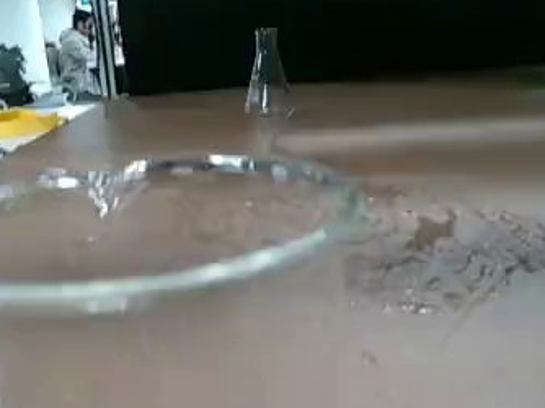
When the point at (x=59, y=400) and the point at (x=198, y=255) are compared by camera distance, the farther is the point at (x=198, y=255).
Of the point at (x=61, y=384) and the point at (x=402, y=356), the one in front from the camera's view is the point at (x=61, y=384).
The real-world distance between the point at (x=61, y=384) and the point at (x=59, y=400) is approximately 0.4 centimetres.
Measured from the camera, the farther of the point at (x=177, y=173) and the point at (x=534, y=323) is the point at (x=534, y=323).
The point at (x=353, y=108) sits 116.4 centimetres from the camera.
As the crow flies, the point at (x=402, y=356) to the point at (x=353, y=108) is 89.7 centimetres.
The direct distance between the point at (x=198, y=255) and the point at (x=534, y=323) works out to 22.0 centimetres.
